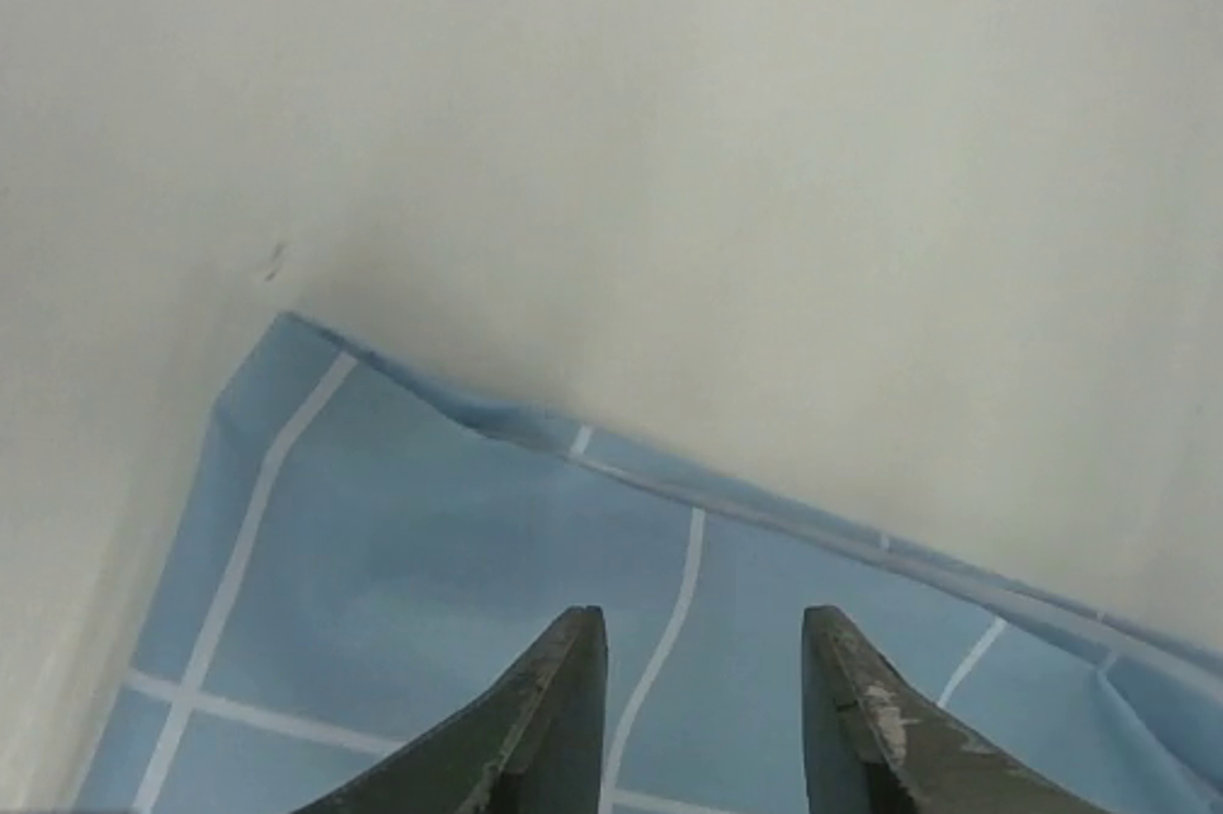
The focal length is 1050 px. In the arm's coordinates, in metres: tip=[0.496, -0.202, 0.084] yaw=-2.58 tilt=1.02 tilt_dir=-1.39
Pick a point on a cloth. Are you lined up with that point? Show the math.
Cloth: at (417, 514)
Where the gripper would land if lowered straight down: (527, 605)
Offset right in the image ~ -0.023 m
Offset up in the image ~ 0.018 m
Image right, in the arm's axes = (cos(yaw), sin(yaw)) = (cos(-2.58), sin(-2.58)) = (-0.846, -0.533)
Image up, in the arm's axes = (-sin(yaw), cos(yaw)) = (0.533, -0.846)
Move = offset right * image right + offset up * image up = -0.023 * (-0.846, -0.533) + 0.018 * (0.533, -0.846) = (0.029, -0.003) m
Goal = tip + move = (0.496, -0.202) + (0.029, -0.003) = (0.525, -0.205) m
Length of the move = sqrt(0.029**2 + (-0.003)**2) = 0.029 m
Lined up (within 0.02 m)? 0.029 >= 0.02, so no
